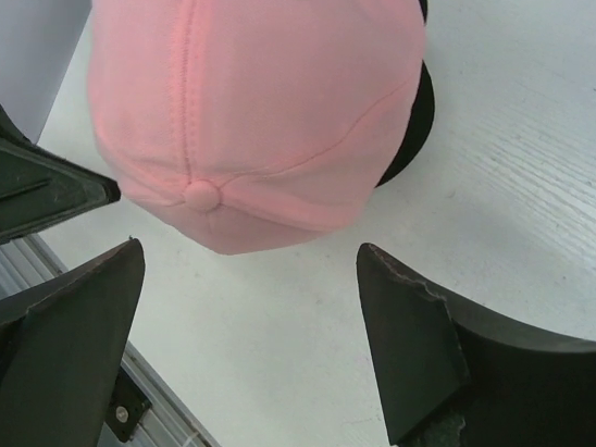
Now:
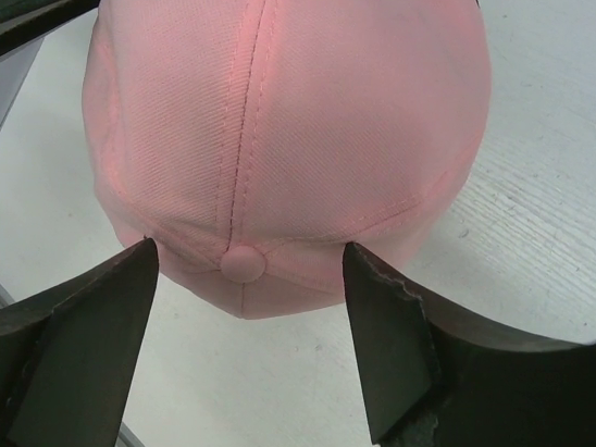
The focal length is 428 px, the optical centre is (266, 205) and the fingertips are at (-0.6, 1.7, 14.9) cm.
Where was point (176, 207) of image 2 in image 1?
[145, 149]
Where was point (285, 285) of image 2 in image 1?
[243, 216]
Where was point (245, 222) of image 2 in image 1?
[197, 159]
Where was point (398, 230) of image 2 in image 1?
[335, 162]
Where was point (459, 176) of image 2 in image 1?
[387, 116]
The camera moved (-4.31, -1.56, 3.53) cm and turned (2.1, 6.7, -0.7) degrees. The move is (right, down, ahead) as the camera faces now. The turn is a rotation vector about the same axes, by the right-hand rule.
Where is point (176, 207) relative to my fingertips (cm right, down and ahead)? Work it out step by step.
In image 1: (145, 149)
Lens distortion: small
With the camera's turn undone = (145, 149) rotated by (-2.1, -6.7, 0.7) degrees = (90, 161)
Disparity in x = 90 - 176 = -86 px
Pixels from centre = 90 - 266 = -176 px
Depth = (focal length · move right - pixels from centre · move ahead) / disparity = (428 · (-4.31) - (-176) · 3.53) / (-86) = (-1844.68 - (-621.28)) / (-86) = -1223.4 / (-86) = 14.2 cm
Right of the camera = (x - centre x) · depth / focal length = (176 - 266) · 14.2 / 428 = -3.0 cm
Down from the camera = (y - centre y) · depth / focal length = (207 - 205) · 14.2 / 428 = 0.1 cm
Offset = (right, down, depth) - fingertips = (-3.0, 0.1, 14.2) - (-0.6, 1.7, 14.9) = (-2.4, -1.6, -0.7) cm
Would the fingertips close on that exact spot? maybe
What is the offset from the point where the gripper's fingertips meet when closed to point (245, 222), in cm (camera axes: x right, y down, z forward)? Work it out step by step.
In image 1: (197, 159)
Lens distortion: small
With the camera's turn undone = (197, 159) rotated by (-2.1, -6.7, 0.7) degrees = (145, 173)
Disparity in x = 145 - 245 = -100 px
Pixels from centre = 145 - 266 = -121 px
Depth = (focal length · move right - pixels from centre · move ahead) / disparity = (428 · (-4.31) - (-121) · 3.53) / (-100) = (-1844.68 - (-427.13)) / (-100) = -1417.55 / (-100) = 14.2 cm
Right of the camera = (x - centre x) · depth / focal length = (245 - 266) · 14.2 / 428 = -0.7 cm
Down from the camera = (y - centre y) · depth / focal length = (222 - 205) · 14.2 / 428 = 0.6 cm
Offset = (right, down, depth) - fingertips = (-0.7, 0.6, 14.2) - (-0.6, 1.7, 14.9) = (-0.1, -1.1, -0.7) cm
Would the fingertips close on that exact spot? maybe
